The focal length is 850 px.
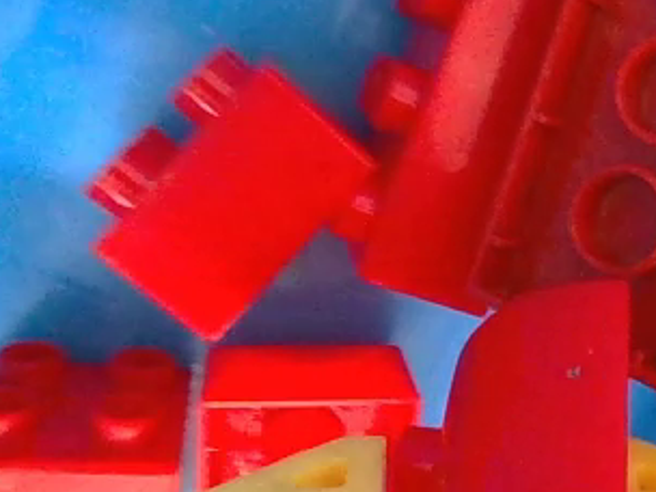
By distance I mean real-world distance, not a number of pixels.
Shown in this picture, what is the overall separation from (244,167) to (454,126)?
0.090ft

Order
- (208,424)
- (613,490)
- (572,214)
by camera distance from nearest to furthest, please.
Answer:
1. (613,490)
2. (572,214)
3. (208,424)

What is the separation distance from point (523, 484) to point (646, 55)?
5.5 cm

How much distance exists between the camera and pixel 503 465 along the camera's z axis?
67mm

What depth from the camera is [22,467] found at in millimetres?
116

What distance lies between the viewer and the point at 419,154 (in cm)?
11.1

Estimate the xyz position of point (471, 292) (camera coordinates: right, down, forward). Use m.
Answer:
(0.019, 0.006, 0.112)

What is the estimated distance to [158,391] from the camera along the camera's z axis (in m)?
0.129

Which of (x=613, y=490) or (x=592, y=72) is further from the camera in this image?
(x=592, y=72)

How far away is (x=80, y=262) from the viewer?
0.474ft

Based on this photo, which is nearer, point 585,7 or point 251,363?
point 585,7

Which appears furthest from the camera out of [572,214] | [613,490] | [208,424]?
[208,424]

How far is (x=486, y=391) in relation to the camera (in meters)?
0.072

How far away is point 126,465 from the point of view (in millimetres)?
118

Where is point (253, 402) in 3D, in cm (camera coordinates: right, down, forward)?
(-1.0, 2.2, 12.5)

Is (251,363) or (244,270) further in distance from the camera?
(251,363)

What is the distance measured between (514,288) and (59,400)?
66 millimetres

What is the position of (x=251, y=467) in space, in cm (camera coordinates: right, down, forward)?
(-1.0, 3.1, 12.7)

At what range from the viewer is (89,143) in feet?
0.456

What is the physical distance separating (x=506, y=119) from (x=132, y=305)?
0.070 m

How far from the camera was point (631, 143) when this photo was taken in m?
0.098

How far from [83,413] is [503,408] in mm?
75

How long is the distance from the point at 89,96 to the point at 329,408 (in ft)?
0.198
